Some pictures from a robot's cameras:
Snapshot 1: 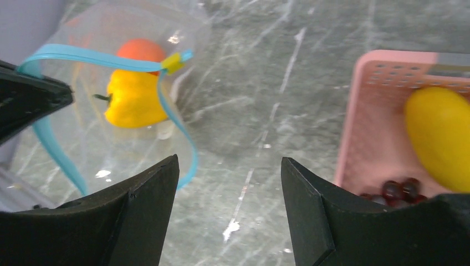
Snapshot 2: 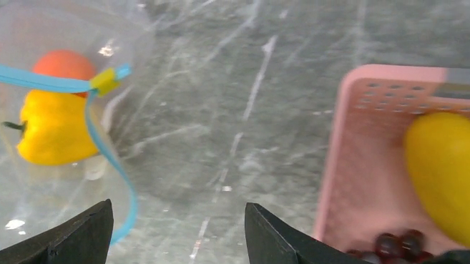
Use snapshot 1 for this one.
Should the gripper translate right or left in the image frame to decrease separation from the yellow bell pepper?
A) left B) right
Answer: A)
